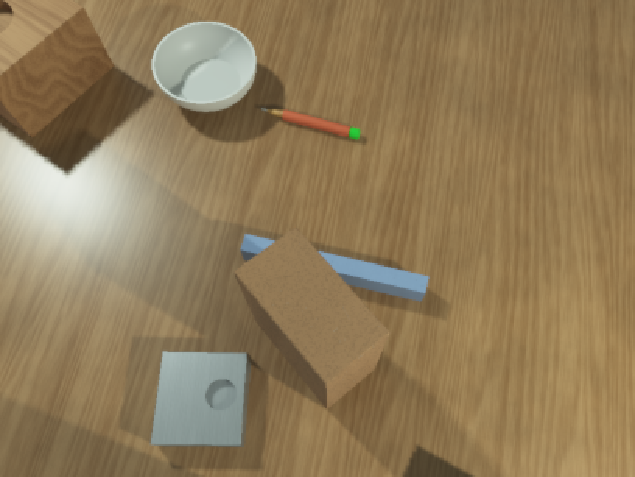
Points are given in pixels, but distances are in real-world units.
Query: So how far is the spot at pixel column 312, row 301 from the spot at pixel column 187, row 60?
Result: 29 centimeters
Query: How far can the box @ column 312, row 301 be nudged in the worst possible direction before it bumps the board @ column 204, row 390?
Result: 2 centimeters
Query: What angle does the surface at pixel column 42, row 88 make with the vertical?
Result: 0°
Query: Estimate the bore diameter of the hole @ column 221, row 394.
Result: 2 centimeters
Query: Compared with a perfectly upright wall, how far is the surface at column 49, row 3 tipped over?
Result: 90°
